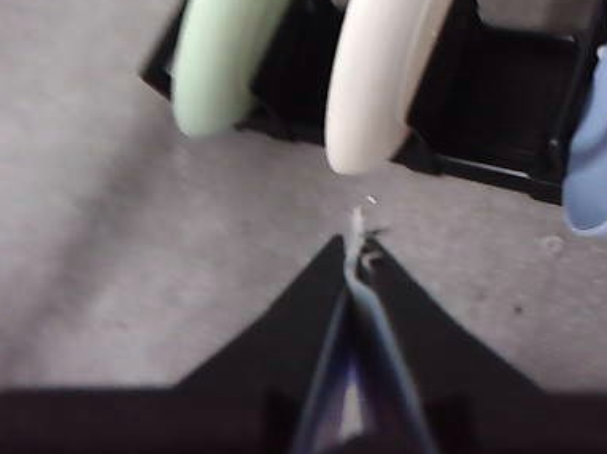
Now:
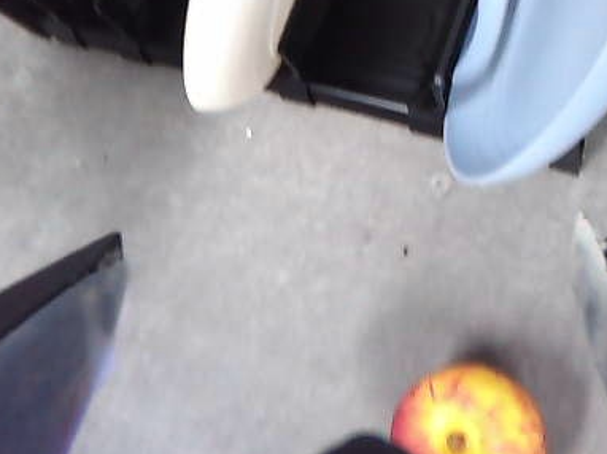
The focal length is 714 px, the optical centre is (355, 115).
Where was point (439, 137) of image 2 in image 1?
[557, 200]
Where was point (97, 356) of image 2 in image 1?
moved
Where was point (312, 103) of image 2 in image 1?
[436, 173]
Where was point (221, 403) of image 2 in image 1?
hidden
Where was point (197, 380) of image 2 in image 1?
hidden
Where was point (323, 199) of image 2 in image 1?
[439, 259]
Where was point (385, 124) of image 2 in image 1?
[498, 190]
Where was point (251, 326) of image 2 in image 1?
hidden
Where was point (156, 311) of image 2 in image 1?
hidden
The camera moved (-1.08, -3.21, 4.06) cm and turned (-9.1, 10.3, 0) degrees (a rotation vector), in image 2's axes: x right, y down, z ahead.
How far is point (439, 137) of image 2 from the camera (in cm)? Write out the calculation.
In image 1: (557, 200)
Lens distortion: small
With the camera's turn undone = (557, 200) rotated by (9.1, -10.3, 0) degrees = (423, 85)
Disparity in y = 85 - 137 = -52 px
Pixels from centre = 85 - 115 = -30 px
Depth = (focal length × move down - pixels from centre × move ahead) / disparity = (714 × (-3.21) - (-30) × 4.06) / (-52) = (-2291.94 - (-121.8)) / (-52) = -2170.14 / (-52) = 41.7 cm
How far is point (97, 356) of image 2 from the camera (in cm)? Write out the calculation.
In image 1: it moved, so can't triangulate
Estimated depth ≈ 11.6 cm
